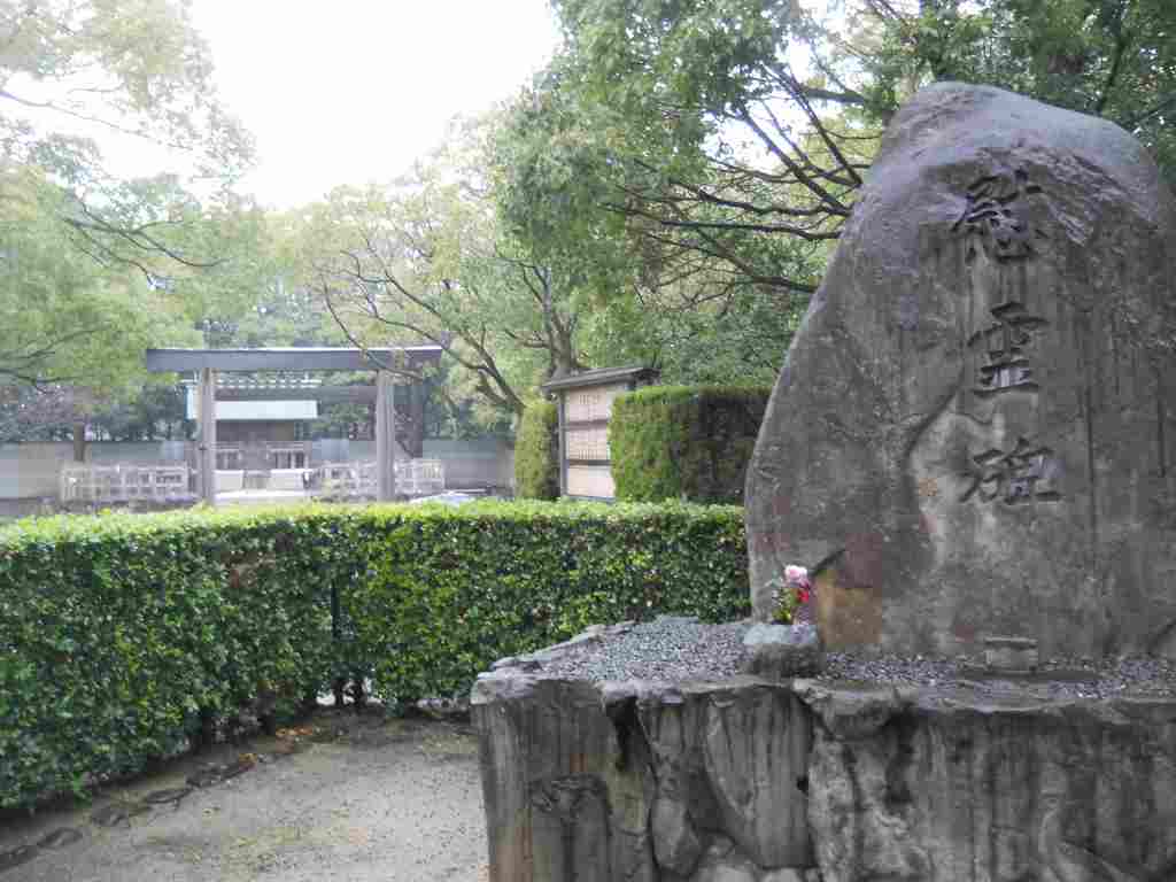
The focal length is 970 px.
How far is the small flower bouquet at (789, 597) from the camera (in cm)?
450.4
